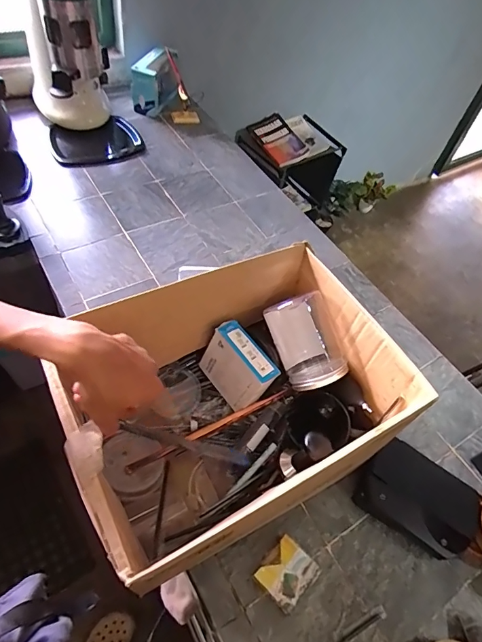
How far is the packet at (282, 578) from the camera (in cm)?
57.0
